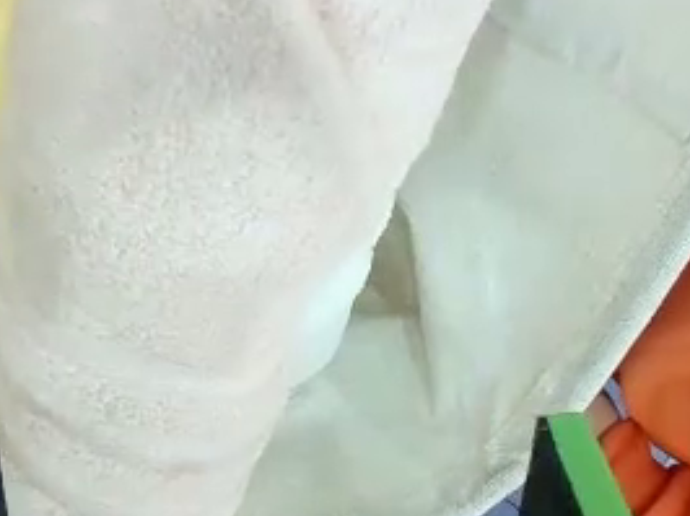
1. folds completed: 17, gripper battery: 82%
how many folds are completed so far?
17 folds
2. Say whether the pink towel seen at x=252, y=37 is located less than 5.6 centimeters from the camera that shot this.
Nope
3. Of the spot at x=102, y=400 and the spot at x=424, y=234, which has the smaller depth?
The spot at x=102, y=400
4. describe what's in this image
A close-up of a pale, fluffy cloth beside a smoother whitish fabric with a stitched edge, with orange and green-and-black parts showing at the lower right.
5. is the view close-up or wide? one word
Close-up
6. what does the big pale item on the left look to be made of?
fluffy terry-like fabric
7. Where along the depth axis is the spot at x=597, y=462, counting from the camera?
13.8 centimeters
